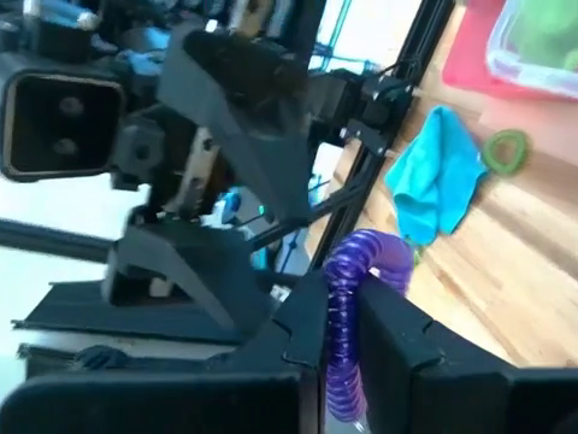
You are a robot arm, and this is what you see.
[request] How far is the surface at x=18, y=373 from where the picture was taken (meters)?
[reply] 2.485m.
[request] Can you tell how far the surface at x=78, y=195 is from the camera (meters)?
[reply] 3.277m.
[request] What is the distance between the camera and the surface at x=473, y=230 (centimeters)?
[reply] 45.2cm.
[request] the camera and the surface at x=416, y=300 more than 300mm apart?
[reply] Yes.
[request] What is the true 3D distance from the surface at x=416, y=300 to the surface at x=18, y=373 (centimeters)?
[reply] 283.7cm.
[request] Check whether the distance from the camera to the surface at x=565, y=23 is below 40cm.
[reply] Yes.
